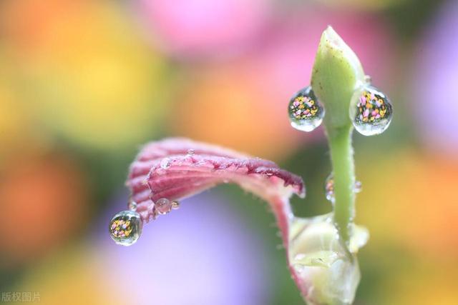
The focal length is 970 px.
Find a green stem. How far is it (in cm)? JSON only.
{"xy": [337, 119], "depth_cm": 5.3}
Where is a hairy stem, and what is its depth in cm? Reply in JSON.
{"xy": [343, 180], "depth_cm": 5.3}
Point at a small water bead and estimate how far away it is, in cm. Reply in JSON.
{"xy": [370, 111], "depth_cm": 5.2}
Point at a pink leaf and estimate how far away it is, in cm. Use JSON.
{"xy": [207, 173], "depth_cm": 5.5}
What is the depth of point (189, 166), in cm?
5.3
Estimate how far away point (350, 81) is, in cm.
5.2
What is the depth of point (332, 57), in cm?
5.1
